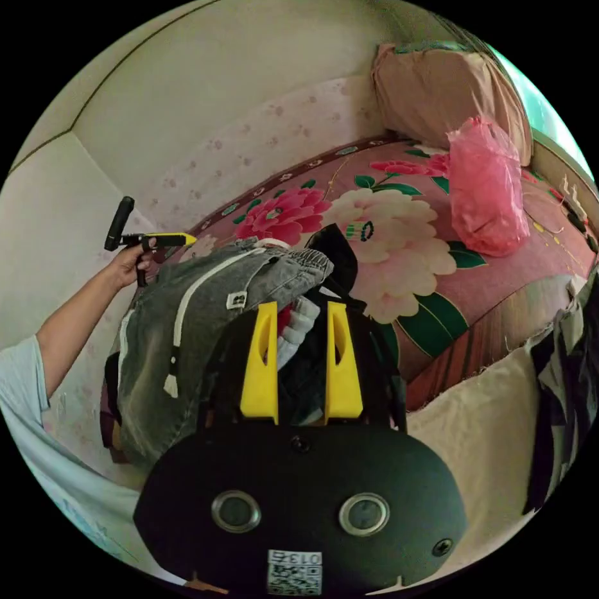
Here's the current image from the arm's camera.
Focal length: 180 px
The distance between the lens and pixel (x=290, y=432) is 0.047 meters.
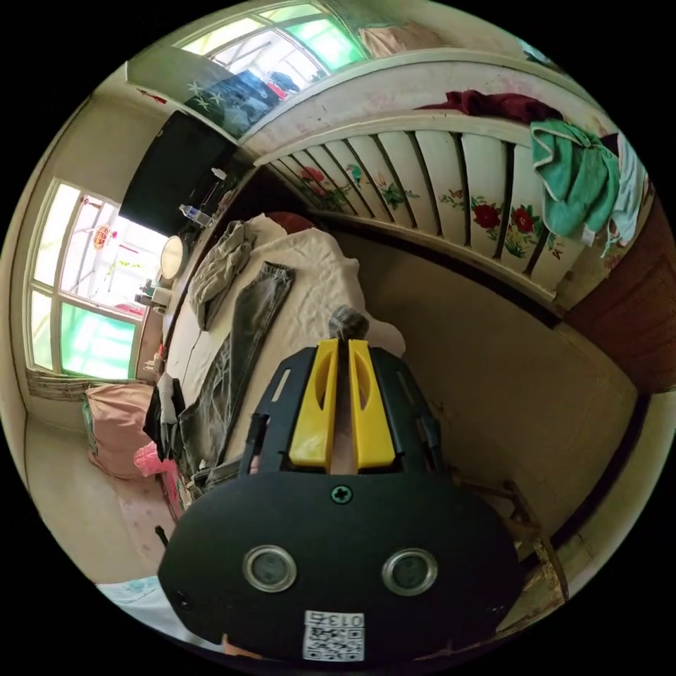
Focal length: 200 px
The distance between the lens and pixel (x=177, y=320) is 1.158 meters.
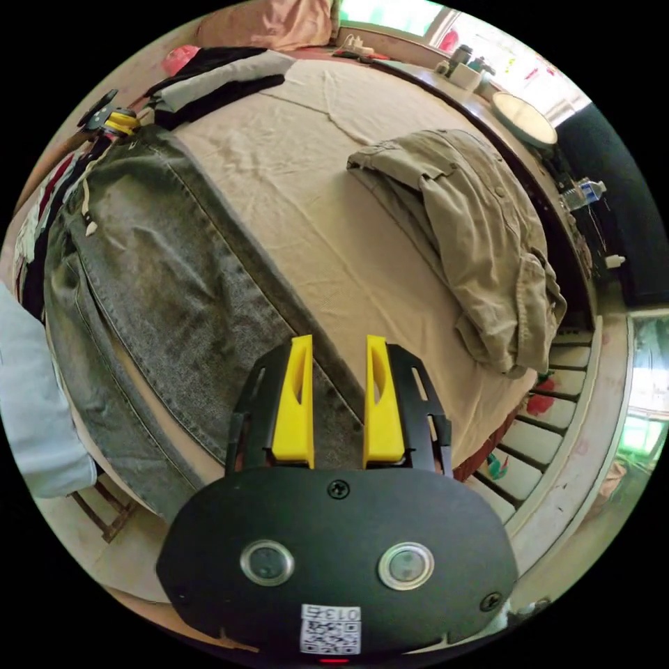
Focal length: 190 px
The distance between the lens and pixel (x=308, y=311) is 0.228 meters.
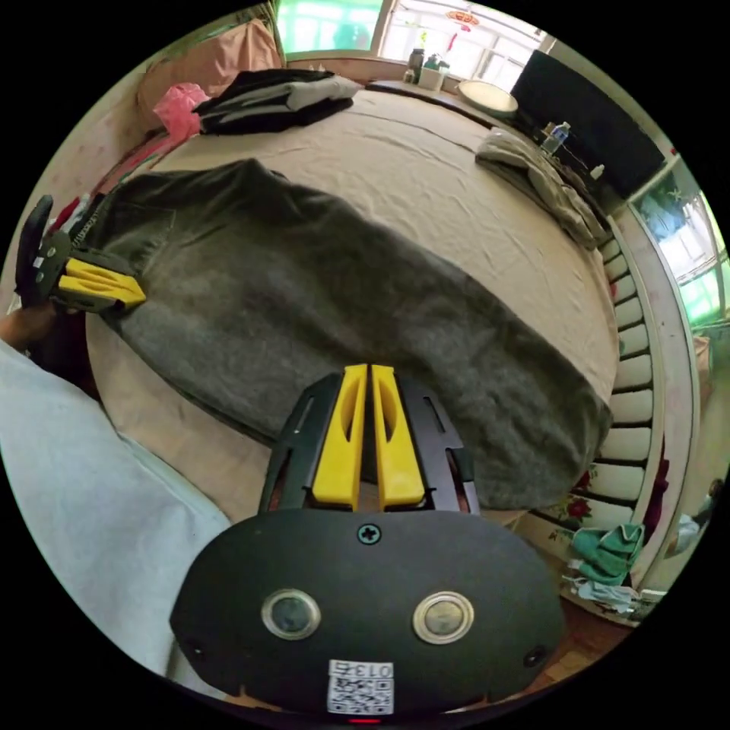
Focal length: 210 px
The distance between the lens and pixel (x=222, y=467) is 0.181 meters.
